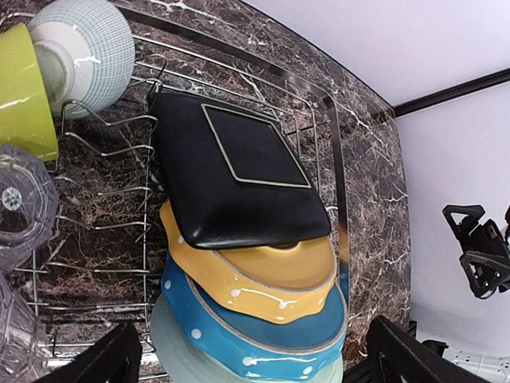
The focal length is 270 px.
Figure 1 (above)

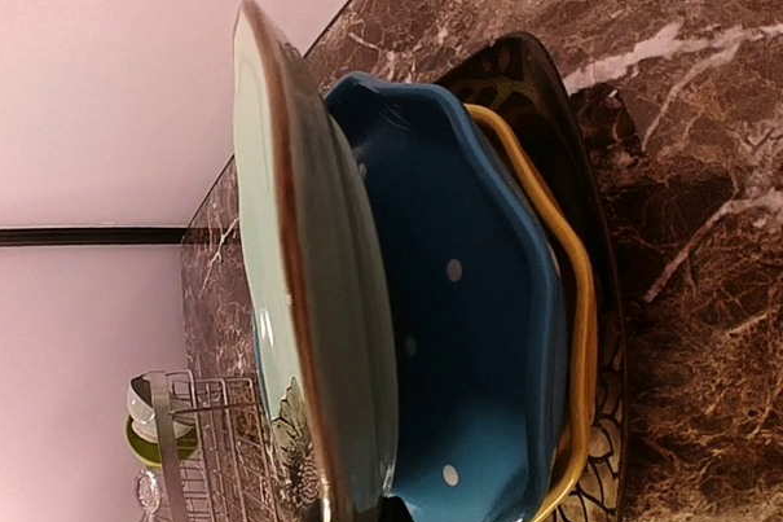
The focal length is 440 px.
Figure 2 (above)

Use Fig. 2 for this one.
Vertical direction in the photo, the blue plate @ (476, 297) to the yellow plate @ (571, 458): down.
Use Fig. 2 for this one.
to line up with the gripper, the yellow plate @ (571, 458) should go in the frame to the left.
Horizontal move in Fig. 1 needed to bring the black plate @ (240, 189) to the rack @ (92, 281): left.
